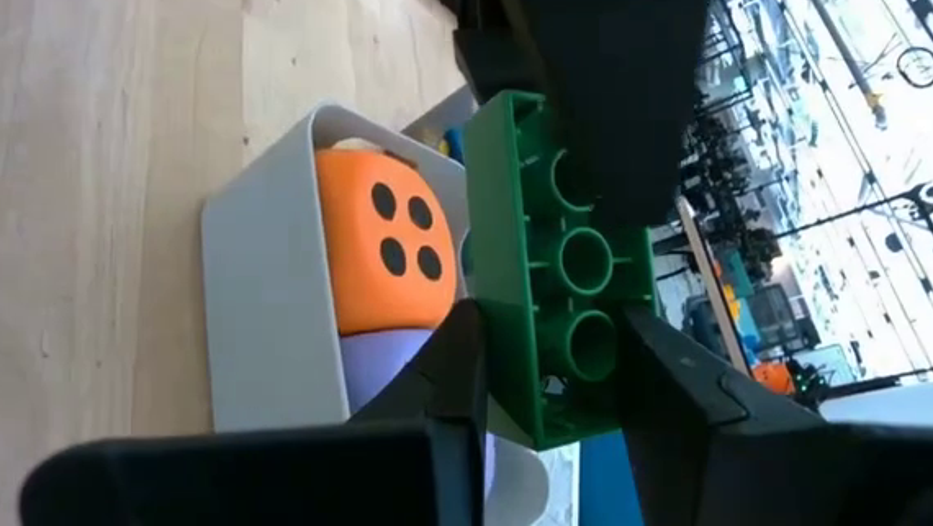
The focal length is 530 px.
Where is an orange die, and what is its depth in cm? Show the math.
Position in the image: (390, 246)
Opposite edges: (377, 152), (400, 326)
Size in pixels = sqrt((400 - 377)**2 + (326 - 152)**2) = 176 px
True size ~ 7.9 cm
Distance from the camera = focal length * true size / size in pixels = 530 * 7.9 / 176 = 23.8 cm
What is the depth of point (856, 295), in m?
3.610
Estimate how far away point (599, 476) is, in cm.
43.2
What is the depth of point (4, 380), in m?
0.166
